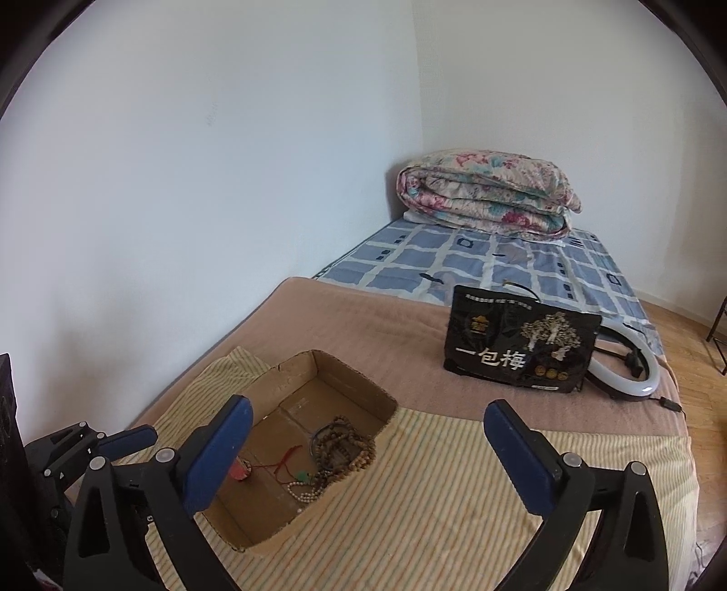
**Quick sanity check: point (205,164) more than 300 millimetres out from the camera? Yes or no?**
Yes

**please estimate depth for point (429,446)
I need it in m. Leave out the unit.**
0.327

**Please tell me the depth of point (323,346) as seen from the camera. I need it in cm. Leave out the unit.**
50.6

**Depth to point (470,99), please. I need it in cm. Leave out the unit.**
104.8

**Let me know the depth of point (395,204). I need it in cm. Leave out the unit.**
117.4

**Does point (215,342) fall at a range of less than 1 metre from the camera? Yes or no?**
Yes

